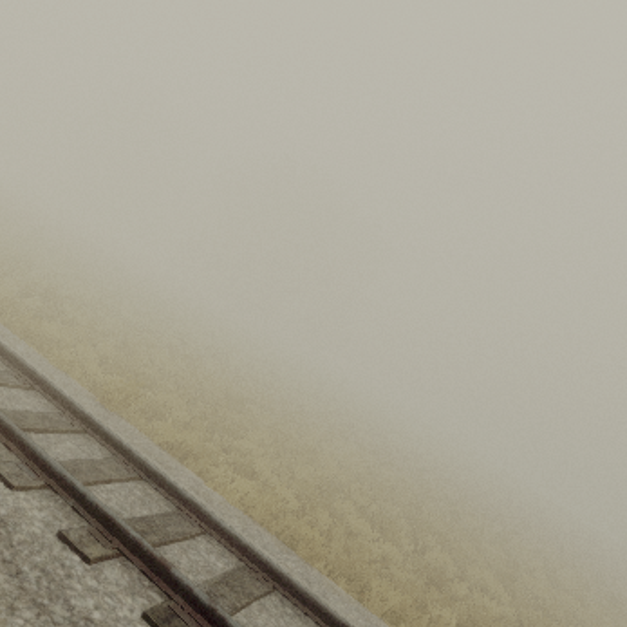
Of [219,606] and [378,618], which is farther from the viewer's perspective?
[378,618]

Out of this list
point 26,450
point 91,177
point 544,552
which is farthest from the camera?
point 91,177

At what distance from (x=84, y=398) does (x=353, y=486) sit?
745 cm

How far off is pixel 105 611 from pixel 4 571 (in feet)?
2.77

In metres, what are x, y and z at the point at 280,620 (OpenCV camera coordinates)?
(-0.34, 3.11, 5.67)

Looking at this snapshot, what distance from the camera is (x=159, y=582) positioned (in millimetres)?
4957

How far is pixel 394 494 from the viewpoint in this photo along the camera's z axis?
16949mm

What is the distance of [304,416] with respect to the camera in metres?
21.0

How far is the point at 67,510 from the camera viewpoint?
17.7ft

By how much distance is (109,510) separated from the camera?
534cm

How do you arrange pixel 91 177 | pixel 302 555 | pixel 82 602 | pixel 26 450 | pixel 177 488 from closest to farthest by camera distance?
1. pixel 82 602
2. pixel 26 450
3. pixel 177 488
4. pixel 302 555
5. pixel 91 177

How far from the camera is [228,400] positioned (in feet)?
50.0

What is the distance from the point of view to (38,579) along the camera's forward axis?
4.37 metres

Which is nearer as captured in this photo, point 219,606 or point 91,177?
point 219,606

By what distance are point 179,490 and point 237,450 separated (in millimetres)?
5545

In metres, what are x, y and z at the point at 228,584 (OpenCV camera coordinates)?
(-0.86, 2.73, 5.65)

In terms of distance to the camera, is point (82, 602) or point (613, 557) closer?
point (82, 602)
